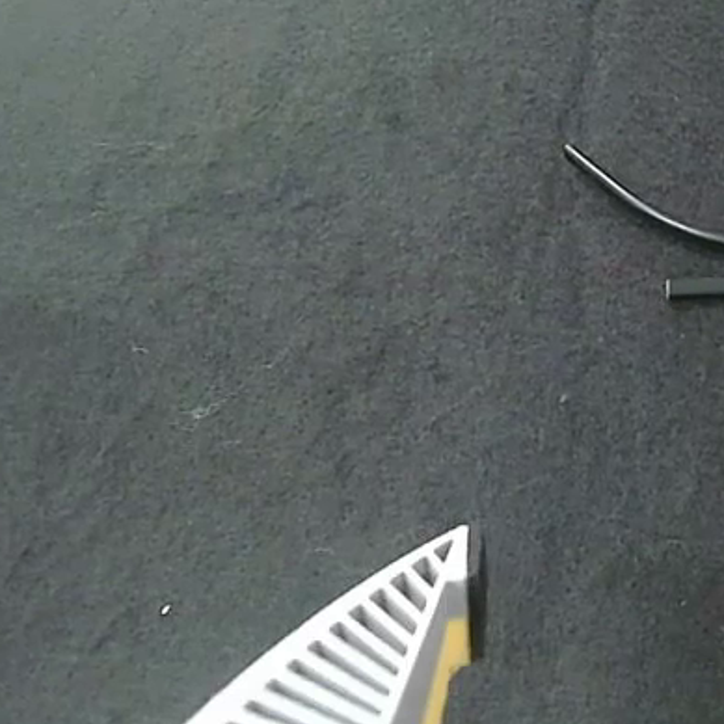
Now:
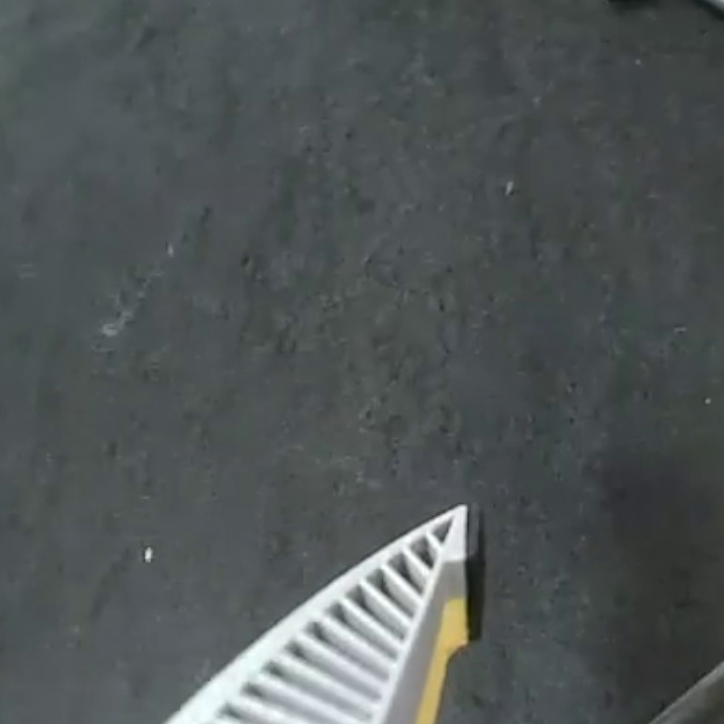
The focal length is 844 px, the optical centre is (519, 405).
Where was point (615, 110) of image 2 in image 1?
[657, 364]
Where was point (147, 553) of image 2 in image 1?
[164, 608]
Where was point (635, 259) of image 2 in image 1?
[648, 477]
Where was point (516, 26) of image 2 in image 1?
[596, 284]
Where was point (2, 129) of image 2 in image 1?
[157, 233]
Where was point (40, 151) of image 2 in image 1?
[184, 260]
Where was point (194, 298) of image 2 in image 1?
[278, 408]
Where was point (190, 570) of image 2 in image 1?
[197, 634]
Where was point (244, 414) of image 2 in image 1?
[291, 512]
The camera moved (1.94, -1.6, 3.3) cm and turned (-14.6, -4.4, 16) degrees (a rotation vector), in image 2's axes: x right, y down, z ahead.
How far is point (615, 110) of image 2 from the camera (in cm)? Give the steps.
Same point in image 1: (657, 364)
Lens distortion: small
Without the rotation = (657, 364) rotated by (14.6, 4.4, -16) degrees = (684, 92)
Parallax in x = 684 - 615 = 69 px
Pixels from centre = 684 - 519 = 165 px
Depth = (focal length * move right - pixels from centre * move ahead) / parallax = (844 * 1.94 - 165 * 3.3) / 69 = (1637.36 - 544.5) / 69 = 1092.86 / 69 = 15.8 cm
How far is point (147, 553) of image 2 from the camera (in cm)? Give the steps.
Same point in image 1: (164, 608)
Lens distortion: small
Without the rotation = (164, 608) rotated by (14.6, 4.4, -16) degrees = (286, 464)
Parallax in x = 286 - 147 = 139 px
Pixels from centre = 286 - 519 = -233 px
Depth = (focal length * move right - pixels from centre * move ahead) / parallax = (844 * 1.94 - (-233) * 3.3) / 139 = (1637.36 - (-768.9)) / 139 = 2406.26 / 139 = 17.3 cm
